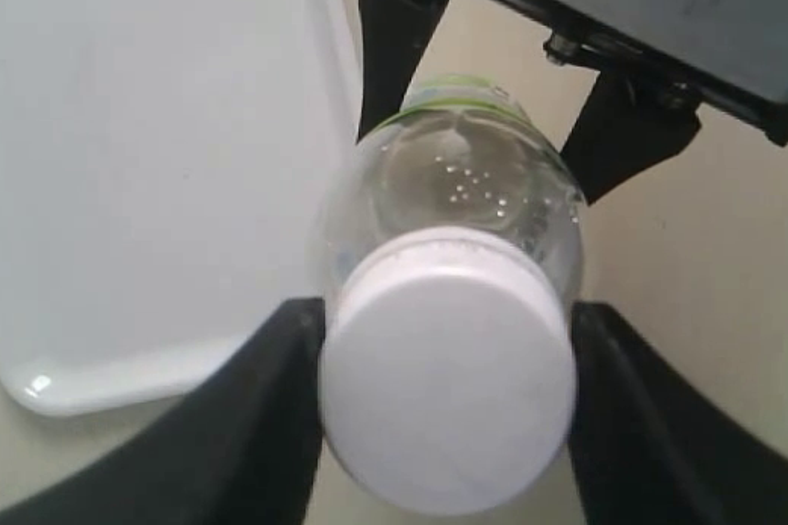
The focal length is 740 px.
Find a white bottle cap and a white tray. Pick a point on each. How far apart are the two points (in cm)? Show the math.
White bottle cap: at (446, 385), depth ≈ 9.4 cm
White tray: at (162, 79), depth ≈ 35.0 cm
Difference in the image plane ≈ 14.8 cm
Depth difference = 35.0 - 9.4 = 25.6 cm
Total distance = sqrt(difference in the image plane^2 + depth difference^2) = sqrt(14.8^2 + 25.6^2) = 29.6 cm
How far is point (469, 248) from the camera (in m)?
0.098
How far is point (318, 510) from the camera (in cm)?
6.4
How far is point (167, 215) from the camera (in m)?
0.352
